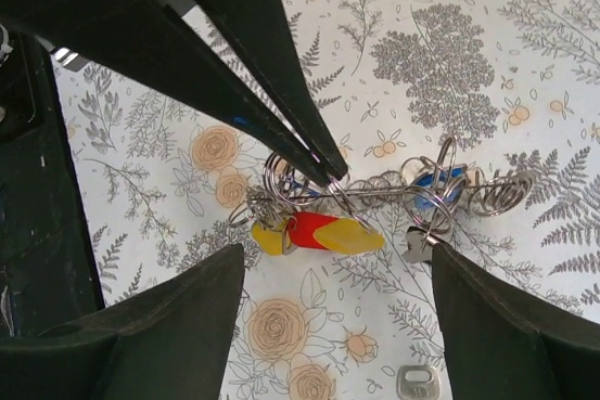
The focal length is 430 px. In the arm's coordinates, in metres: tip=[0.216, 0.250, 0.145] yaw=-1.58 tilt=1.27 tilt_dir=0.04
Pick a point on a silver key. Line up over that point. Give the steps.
Silver key: pixel (418, 381)
Going straight down, the gripper lands at: (372, 308)
Offset right in the picture ≈ 0.026 m
Offset up in the picture ≈ -0.043 m
Picture right, in the arm's axes = (cos(yaw), sin(yaw)) = (cos(-1.58), sin(-1.58)) = (-0.009, -1.000)
Picture up, in the arm's axes = (-sin(yaw), cos(yaw)) = (1.000, -0.009)
Move = offset right × picture right + offset up × picture up = 0.026 × (-0.009, -1.000) + (-0.043) × (1.000, -0.009) = (-0.043, -0.026) m
Goal = tip + move = (0.216, 0.250) + (-0.043, -0.026) = (0.173, 0.224) m
Distance to move = √((-0.043)² + (-0.026)²) = 0.050 m
Already lined up (within 0.02 m)? 0.050 ≥ 0.02, so no
